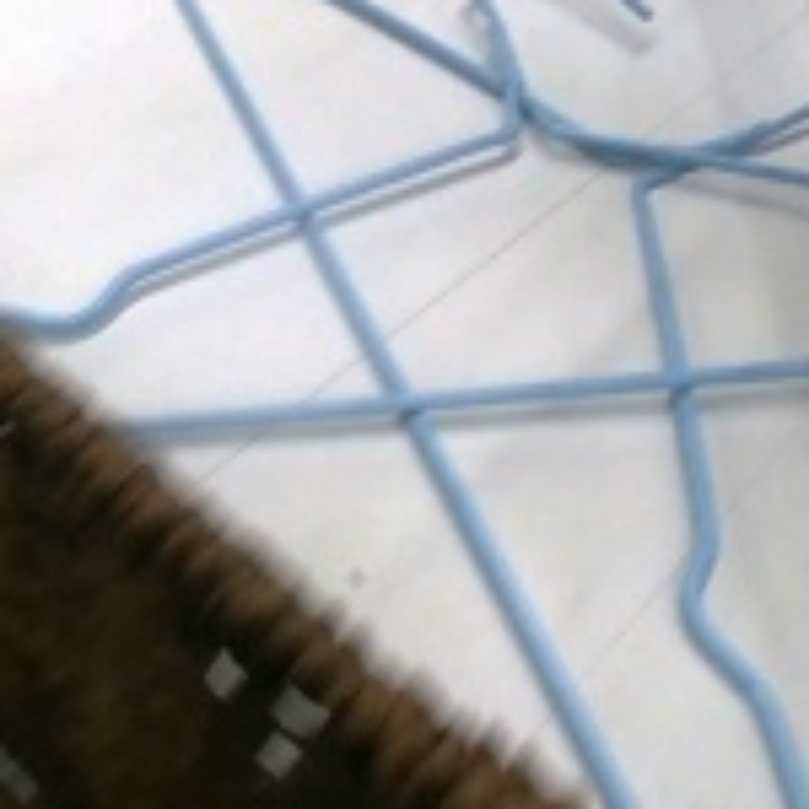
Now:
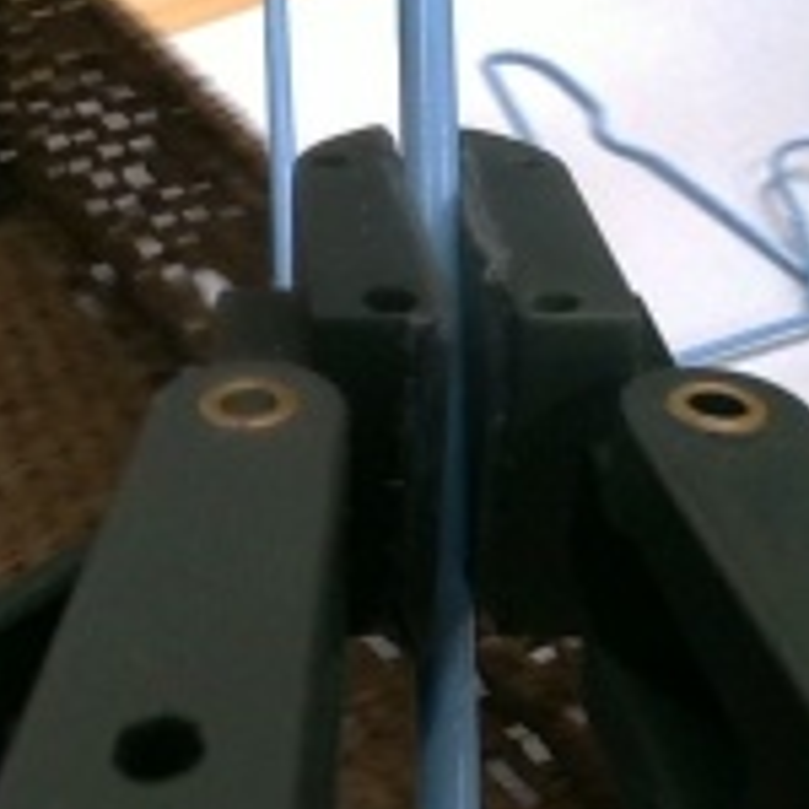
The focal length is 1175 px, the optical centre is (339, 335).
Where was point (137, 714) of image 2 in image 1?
on the gripper
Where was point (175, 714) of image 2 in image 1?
on the gripper
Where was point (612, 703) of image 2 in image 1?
on the gripper
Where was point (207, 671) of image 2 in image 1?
on the gripper
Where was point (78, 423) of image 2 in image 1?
out of view
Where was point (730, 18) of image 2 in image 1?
out of view
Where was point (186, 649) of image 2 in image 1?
on the gripper
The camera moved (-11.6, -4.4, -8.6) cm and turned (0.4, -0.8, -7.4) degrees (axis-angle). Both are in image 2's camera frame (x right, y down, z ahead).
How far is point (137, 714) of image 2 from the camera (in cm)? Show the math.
Match in image 1: it moves with the camera, so can't triangulate
Depth: about 5.5 cm
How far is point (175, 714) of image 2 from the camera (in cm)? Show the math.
Match in image 1: it moves with the camera, so can't triangulate
Depth: about 5.5 cm
